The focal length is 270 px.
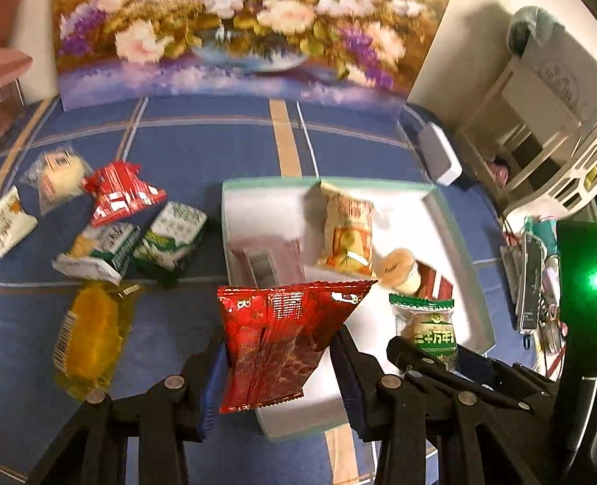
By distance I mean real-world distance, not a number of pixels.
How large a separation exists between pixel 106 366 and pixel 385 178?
0.391 m

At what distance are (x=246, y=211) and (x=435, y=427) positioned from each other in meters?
0.247

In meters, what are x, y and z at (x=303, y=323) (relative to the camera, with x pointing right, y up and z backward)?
(0.002, -0.031, -0.100)

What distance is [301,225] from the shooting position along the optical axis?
28.0cm

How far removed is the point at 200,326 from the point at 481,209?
50.4 cm

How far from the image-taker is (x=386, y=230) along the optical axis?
1.027 feet

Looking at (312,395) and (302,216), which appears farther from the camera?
(302,216)

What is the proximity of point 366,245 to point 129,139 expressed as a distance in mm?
315

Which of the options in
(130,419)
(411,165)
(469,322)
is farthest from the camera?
(411,165)

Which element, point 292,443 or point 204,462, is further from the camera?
point 292,443

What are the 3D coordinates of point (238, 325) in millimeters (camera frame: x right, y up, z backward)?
(-21, -30, -91)

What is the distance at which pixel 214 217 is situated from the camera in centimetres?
26.0

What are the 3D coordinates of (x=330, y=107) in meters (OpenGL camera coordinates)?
(0.058, 0.230, -0.414)

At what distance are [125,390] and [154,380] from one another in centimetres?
2.9

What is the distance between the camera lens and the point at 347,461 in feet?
0.596

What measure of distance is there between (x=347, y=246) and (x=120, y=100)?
0.399 m

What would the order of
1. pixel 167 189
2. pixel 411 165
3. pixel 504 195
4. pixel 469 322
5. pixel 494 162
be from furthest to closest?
pixel 494 162 > pixel 504 195 > pixel 411 165 > pixel 469 322 > pixel 167 189

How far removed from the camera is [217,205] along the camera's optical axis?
0.268 metres

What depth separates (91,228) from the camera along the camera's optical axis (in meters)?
0.190

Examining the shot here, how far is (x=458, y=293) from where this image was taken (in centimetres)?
30.6

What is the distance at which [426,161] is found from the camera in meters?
0.420

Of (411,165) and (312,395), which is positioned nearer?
(312,395)

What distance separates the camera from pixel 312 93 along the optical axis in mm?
386
